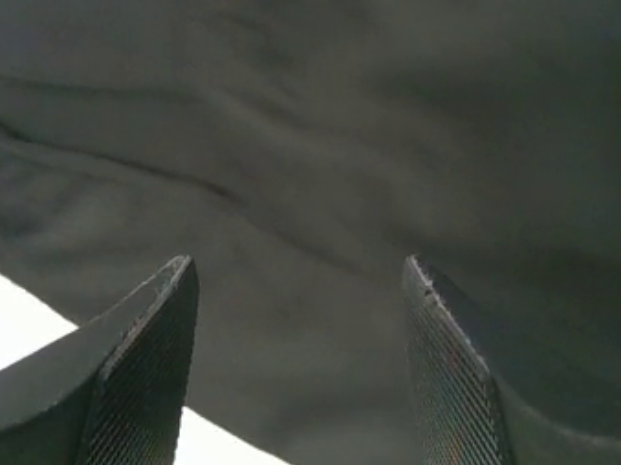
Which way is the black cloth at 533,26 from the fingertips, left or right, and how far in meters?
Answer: right: 0.062 meters
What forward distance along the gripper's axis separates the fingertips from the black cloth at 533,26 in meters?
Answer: about 0.074 meters
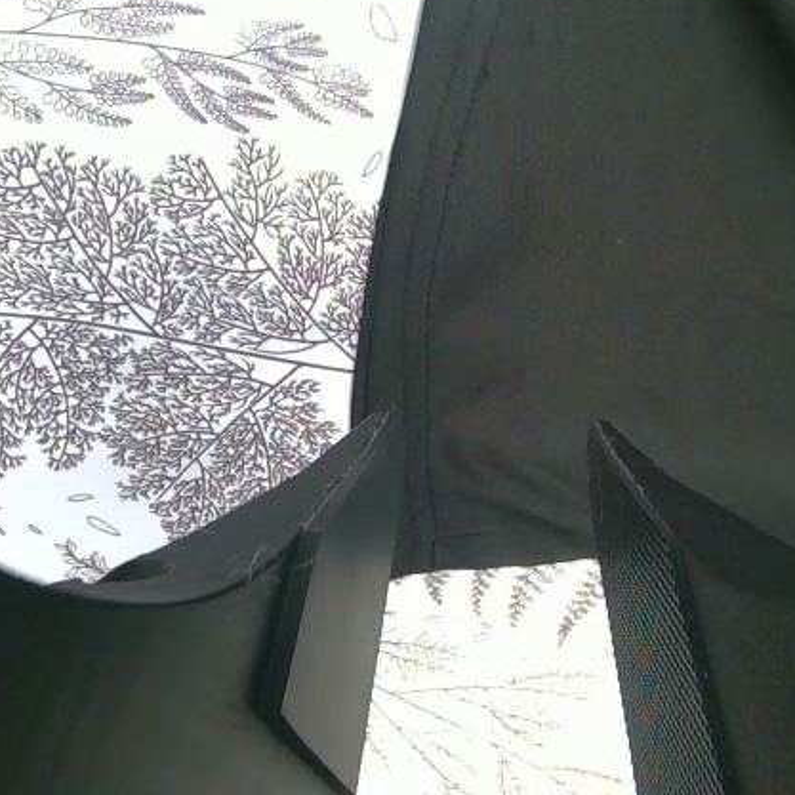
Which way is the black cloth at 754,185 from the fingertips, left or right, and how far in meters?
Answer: right: 0.070 meters
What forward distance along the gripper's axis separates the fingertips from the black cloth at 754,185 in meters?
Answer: about 0.079 meters
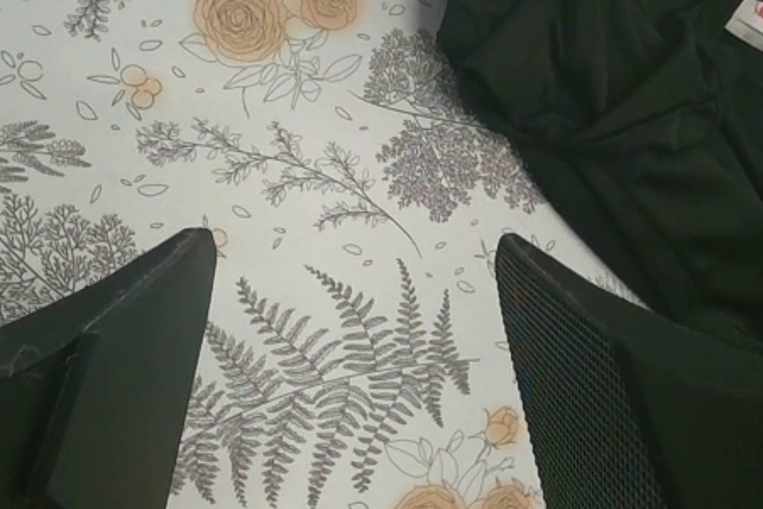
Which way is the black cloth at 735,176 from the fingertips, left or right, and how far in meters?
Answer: right: 0.205 meters
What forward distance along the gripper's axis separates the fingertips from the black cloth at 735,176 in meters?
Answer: about 0.142 meters
